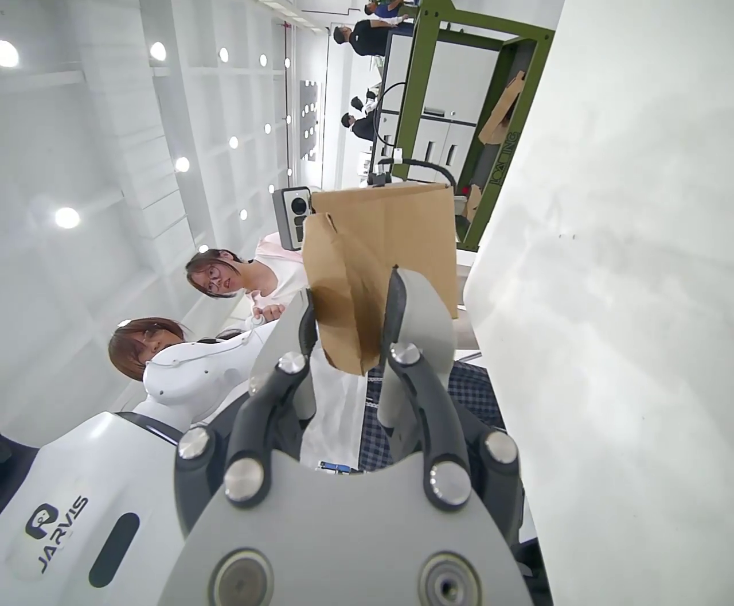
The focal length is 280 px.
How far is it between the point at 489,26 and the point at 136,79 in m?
4.67

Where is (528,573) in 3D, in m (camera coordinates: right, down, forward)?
(0.377, 0.614, 0.535)

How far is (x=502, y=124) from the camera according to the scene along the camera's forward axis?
0.86 m

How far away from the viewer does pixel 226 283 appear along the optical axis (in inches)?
38.62

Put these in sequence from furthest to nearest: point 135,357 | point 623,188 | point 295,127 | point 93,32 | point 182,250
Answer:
point 295,127 → point 182,250 → point 93,32 → point 135,357 → point 623,188

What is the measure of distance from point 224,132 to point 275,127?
169.3 cm

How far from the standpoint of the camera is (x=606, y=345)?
0.758ft

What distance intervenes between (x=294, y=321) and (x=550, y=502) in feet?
1.15

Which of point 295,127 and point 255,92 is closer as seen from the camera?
point 255,92

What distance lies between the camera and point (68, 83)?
8.943 feet

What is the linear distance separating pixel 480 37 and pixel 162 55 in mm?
4796

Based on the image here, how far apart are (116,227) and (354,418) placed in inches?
176.40

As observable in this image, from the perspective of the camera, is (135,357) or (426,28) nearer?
(426,28)

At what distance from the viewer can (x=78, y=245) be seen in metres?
3.16

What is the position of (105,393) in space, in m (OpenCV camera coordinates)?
(-3.403, 1.373, 3.538)

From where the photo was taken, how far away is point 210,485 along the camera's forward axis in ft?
0.20

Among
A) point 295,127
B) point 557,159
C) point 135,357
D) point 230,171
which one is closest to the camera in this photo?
point 557,159

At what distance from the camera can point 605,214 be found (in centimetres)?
24.6

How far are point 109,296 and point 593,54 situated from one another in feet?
16.13

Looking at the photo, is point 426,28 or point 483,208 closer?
point 426,28

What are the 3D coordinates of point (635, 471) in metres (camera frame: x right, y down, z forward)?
(0.212, 0.136, 0.185)

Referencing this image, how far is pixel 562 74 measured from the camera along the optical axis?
321 millimetres

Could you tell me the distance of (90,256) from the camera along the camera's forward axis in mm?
3309
